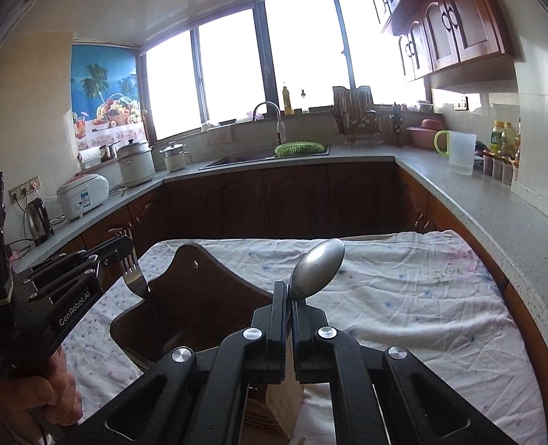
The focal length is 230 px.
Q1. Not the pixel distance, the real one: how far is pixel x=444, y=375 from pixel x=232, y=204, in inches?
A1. 51.7 in

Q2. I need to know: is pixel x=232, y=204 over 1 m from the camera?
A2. yes

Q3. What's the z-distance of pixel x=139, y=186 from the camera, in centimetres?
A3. 137.5 cm

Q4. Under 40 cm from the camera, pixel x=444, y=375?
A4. yes

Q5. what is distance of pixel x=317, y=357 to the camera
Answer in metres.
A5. 0.070 m

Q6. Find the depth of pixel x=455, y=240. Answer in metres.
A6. 0.378 m

